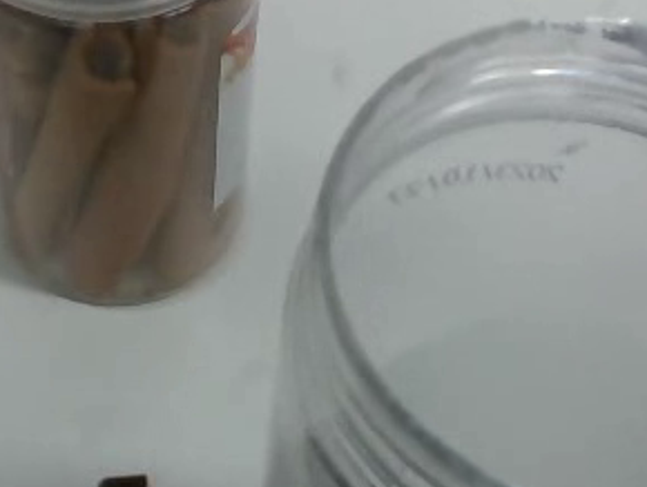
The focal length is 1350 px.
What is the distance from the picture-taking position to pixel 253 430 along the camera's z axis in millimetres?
317

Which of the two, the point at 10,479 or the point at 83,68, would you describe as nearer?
the point at 83,68

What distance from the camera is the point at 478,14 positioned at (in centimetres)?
39.4

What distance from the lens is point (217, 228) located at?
1.075 feet

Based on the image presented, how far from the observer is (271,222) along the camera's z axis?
0.350 m

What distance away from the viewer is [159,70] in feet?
0.859

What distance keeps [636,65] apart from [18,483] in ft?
0.649

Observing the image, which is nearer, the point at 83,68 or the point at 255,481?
the point at 83,68

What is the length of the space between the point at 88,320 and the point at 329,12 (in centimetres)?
11.9

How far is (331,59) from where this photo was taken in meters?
0.380

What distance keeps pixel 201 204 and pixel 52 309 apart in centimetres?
5.0

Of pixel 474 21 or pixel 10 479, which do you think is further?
pixel 474 21

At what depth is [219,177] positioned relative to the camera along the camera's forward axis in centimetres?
30.8

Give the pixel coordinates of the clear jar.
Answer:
(97, 50)

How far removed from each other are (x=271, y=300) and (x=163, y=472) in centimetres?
5.4

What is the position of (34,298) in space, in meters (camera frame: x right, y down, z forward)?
(-0.072, 0.013, 0.331)

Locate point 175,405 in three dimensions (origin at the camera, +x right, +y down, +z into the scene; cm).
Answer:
(-3.5, 3.9, 31.9)

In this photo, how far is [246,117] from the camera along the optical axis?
12.17 inches
